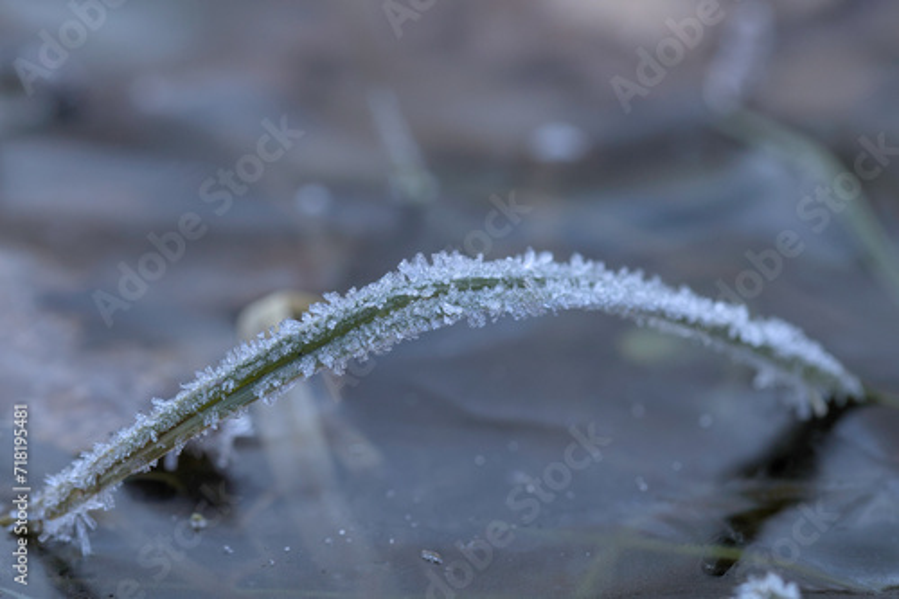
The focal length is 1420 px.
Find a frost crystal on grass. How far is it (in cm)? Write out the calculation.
Position in the image: (432, 310)
Edge pixels: (51, 482), (799, 331)
Apparent size = √((799 - 51)² + (482 - 331)²) = 763 px
Physical size ≈ 7.0 cm
Distance = focal length · physical size / apparent size = 1420 · 7.0 / 763 = 13.0 cm
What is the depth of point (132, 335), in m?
0.162
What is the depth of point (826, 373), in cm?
15.2
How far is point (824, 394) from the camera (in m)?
0.155
